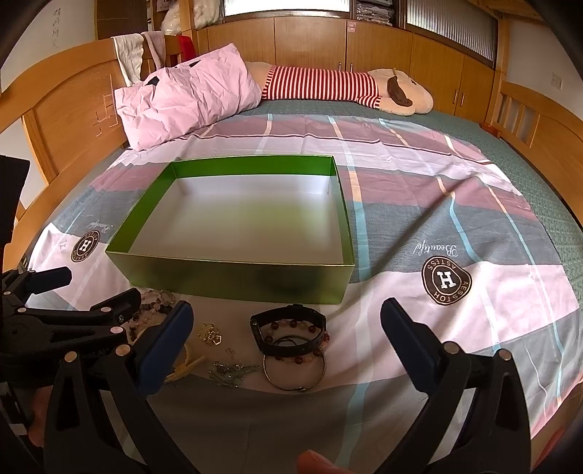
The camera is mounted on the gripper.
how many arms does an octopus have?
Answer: eight
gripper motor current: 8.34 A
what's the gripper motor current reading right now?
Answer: the gripper motor current is 8.34 A.
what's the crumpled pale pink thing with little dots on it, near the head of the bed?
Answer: a pillow
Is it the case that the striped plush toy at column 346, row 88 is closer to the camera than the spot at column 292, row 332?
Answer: No.
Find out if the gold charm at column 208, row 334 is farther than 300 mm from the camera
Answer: No.
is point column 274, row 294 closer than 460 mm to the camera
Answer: Yes.
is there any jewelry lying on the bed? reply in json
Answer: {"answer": "yes"}
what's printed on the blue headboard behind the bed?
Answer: the headboard isn't blue, it's brown wood, and i don't see anything printed on it.
